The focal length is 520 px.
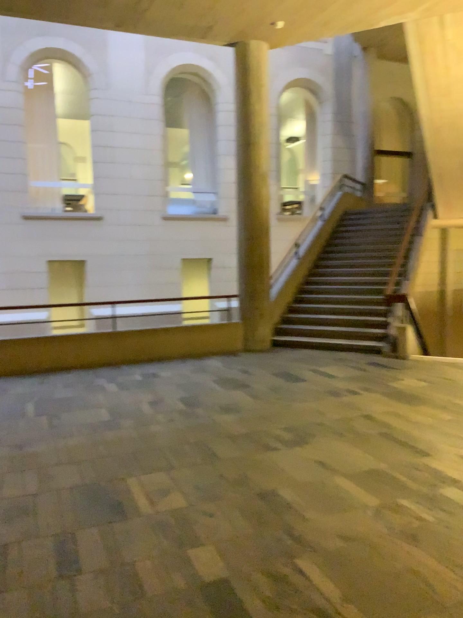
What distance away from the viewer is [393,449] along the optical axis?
4.07 m

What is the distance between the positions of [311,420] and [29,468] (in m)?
2.43

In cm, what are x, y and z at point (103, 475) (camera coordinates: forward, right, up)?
(366, -90, -123)

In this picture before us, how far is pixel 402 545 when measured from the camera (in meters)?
2.74

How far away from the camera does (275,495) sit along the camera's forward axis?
3.33 metres

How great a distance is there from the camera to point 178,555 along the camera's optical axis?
8.76 ft

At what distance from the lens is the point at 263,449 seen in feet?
13.5

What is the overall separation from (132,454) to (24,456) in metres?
0.84

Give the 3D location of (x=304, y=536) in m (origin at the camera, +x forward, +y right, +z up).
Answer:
(2.83, 0.40, -1.28)

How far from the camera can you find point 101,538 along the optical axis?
2.84 metres

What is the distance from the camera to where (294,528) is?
2908 millimetres

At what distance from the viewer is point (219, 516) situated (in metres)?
3.06

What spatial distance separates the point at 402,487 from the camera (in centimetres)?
342

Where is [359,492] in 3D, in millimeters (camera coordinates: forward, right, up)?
(3348, 835, -1233)
